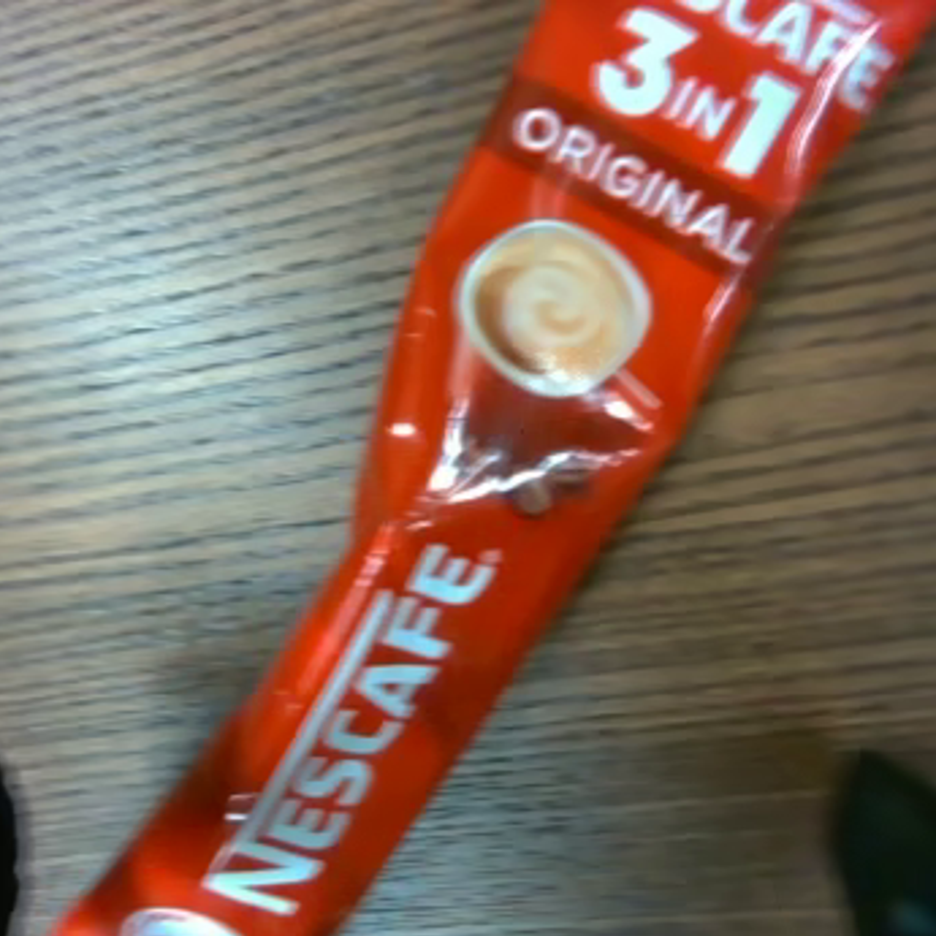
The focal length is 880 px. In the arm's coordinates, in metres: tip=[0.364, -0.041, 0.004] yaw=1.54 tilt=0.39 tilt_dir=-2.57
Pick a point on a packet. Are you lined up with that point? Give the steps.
Packet: pixel (687, 104)
Where the gripper would land: (418, 802)
Gap right in the image ≈ 0.025 m
Gap up in the image ≈ 0.070 m
Image right, in the arm's axes = (cos(yaw), sin(yaw)) = (cos(1.54), sin(1.54)) = (0.031, 1.000)
Image up, in the arm's axes = (-sin(yaw), cos(yaw)) = (-1.000, 0.031)
Move = gap right × image right + gap up × image up = 0.025 × (0.031, 1.000) + 0.070 × (-1.000, 0.031) = (-0.069, 0.027) m
Target = tip + move = (0.364, -0.041) + (-0.069, 0.027) = (0.295, -0.014) m
Distance to move = √((-0.069)² + 0.027²) = 0.074 m
Lined up (within 0.02 m)? 0.074 ≥ 0.02, so no
